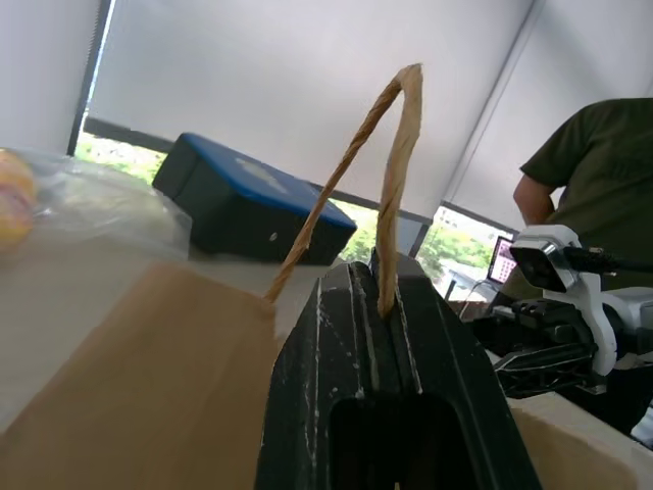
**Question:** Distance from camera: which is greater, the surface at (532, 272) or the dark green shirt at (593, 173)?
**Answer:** dark green shirt at (593, 173)

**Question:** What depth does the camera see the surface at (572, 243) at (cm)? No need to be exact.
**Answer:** 28

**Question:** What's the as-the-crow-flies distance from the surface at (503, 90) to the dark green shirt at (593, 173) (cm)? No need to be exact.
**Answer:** 61

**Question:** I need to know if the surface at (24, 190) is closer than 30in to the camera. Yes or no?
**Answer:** yes

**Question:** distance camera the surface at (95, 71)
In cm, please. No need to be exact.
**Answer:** 65

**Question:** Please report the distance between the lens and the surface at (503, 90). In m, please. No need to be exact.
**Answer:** 1.39

